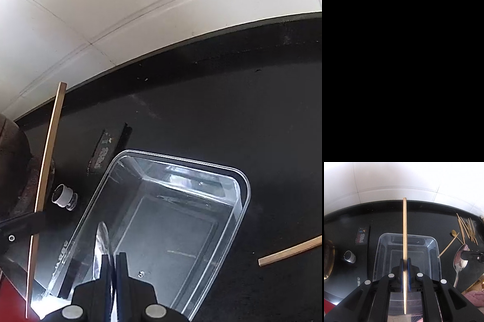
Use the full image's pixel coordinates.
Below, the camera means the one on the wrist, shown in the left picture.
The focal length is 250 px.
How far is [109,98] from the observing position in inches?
20.89

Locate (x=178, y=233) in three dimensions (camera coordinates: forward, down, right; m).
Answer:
(0.262, 0.075, 0.020)

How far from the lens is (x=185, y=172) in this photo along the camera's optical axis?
27.9 cm

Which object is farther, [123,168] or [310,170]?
[123,168]

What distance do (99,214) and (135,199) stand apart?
0.061 meters

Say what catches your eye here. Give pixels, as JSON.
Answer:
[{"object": "silver spoon", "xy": [102, 244]}, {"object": "chopstick", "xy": [46, 178]}]

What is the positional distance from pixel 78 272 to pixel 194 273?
17.0cm

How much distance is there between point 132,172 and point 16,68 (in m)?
0.545

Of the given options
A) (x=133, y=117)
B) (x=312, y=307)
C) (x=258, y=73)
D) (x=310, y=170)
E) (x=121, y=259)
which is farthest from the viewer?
(x=133, y=117)

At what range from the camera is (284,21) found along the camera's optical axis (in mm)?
301

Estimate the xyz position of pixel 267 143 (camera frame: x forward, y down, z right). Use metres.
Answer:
(0.254, -0.022, 0.113)

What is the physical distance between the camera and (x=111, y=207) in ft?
1.090

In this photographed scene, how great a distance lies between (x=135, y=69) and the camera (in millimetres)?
507

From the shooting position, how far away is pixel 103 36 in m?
0.468

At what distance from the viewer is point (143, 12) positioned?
39.5 cm

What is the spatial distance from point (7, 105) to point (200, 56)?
0.775m

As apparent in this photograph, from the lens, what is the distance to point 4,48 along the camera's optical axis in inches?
21.50
